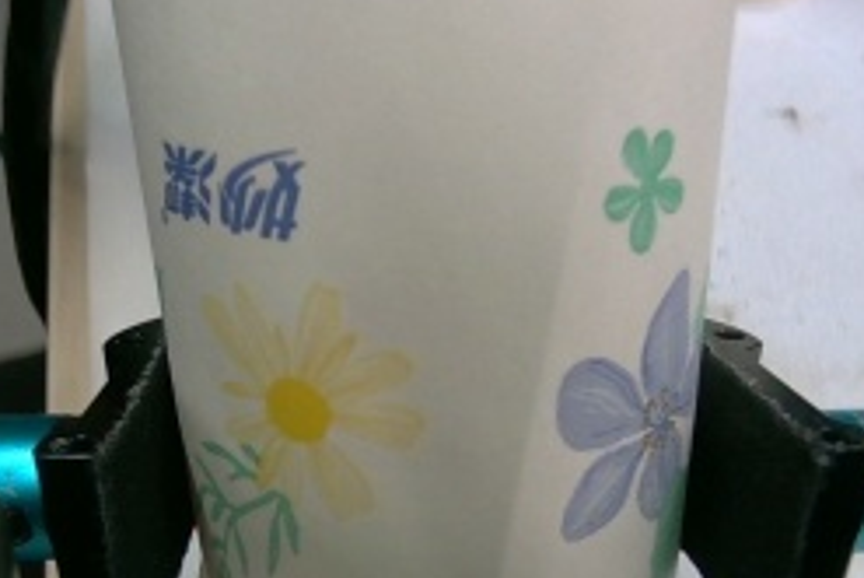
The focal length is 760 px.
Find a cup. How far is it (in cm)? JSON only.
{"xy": [428, 341], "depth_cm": 6.8}
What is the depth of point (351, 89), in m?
0.061
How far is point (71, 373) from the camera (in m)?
0.220
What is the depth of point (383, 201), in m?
0.064
